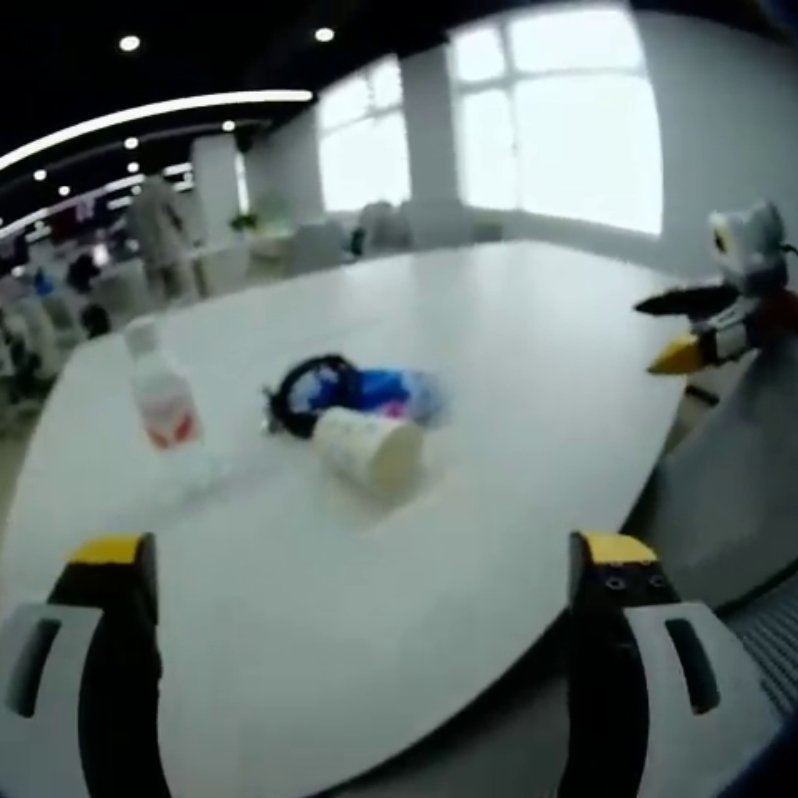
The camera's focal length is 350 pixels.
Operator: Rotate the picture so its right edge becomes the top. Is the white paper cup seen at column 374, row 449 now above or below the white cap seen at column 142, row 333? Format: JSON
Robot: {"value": "above"}
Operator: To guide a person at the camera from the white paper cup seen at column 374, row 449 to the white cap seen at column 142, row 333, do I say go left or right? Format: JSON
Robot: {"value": "left"}
